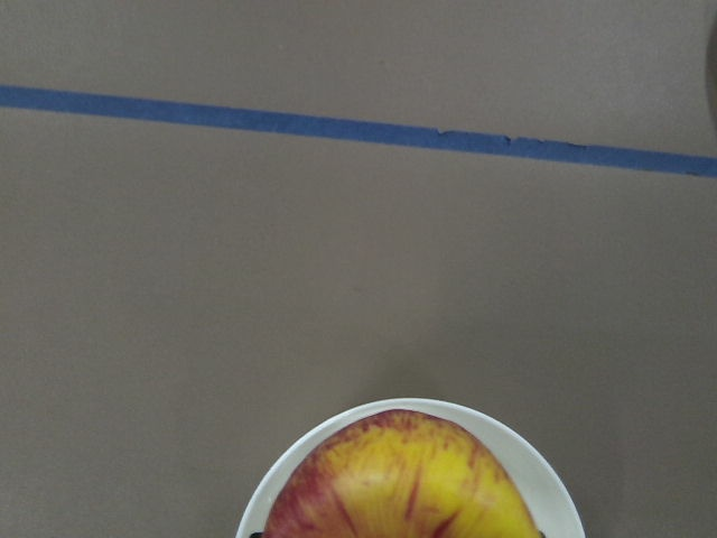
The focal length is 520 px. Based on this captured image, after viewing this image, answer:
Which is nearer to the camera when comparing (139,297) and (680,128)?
(139,297)

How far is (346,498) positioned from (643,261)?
17.5 centimetres

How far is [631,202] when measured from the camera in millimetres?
241

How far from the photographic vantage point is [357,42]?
0.24 metres

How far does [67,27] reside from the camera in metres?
0.23

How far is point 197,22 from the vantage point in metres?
0.24

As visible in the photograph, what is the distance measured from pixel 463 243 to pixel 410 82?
0.258 ft

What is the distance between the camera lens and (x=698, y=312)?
237mm

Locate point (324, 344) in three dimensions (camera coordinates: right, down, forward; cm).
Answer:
(-1.5, 3.1, 22.6)

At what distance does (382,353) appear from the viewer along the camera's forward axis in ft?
0.74

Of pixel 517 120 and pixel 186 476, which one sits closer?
pixel 186 476

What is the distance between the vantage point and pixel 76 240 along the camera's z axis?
8.84 inches

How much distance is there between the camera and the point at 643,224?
240mm

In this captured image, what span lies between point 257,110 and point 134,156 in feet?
0.19

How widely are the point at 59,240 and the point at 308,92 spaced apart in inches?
4.99

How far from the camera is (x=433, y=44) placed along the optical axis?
243 millimetres

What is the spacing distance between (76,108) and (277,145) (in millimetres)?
90

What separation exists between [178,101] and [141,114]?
1.7cm

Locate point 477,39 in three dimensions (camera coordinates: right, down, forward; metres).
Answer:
(0.056, -0.109, 0.245)

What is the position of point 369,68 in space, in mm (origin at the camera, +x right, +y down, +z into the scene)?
(5, -94, 240)

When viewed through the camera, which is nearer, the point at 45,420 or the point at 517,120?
the point at 45,420
